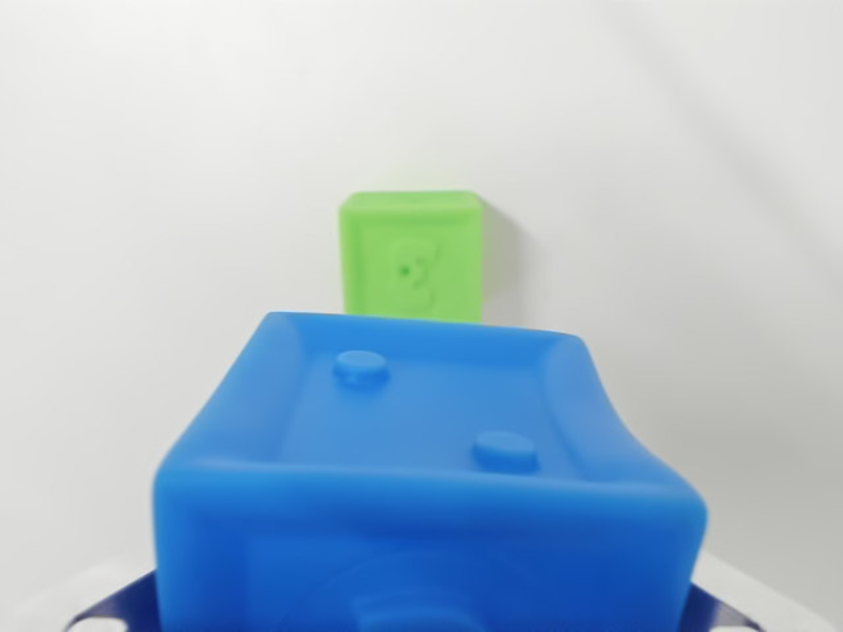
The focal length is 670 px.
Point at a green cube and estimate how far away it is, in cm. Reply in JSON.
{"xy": [411, 244], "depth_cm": 24.7}
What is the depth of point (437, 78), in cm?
27.9
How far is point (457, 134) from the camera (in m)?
0.286
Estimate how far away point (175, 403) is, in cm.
31.8
